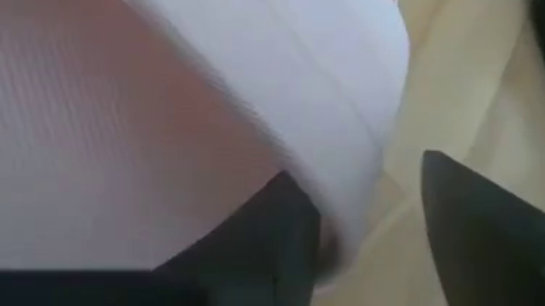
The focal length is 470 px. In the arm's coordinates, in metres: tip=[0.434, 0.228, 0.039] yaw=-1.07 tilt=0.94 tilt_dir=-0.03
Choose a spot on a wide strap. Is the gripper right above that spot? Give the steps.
Wide strap: at (306, 135)
Where the gripper would land: (283, 193)
Offset right in the image ≈ -0.025 m (measured in the arm's xy plane; from this camera angle, the point appears right of the landing spot)
Offset up in the image ≈ 0.001 m
Image right, in the arm's axes = (cos(yaw), sin(yaw)) = (cos(-1.07), sin(-1.07)) = (0.480, -0.877)
Image up, in the arm's axes = (-sin(yaw), cos(yaw)) = (0.877, 0.480)
Move = offset right × image right + offset up × image up = -0.025 × (0.480, -0.877) + 0.001 × (0.877, 0.480) = (-0.011, 0.022) m
New position = tip + move = (0.434, 0.228) + (-0.011, 0.022) = (0.423, 0.250) m
Length of the move = √((-0.011)² + 0.022²) = 0.025 m
Lined up (within 0.02 m)? 0.025 ≥ 0.02, so no
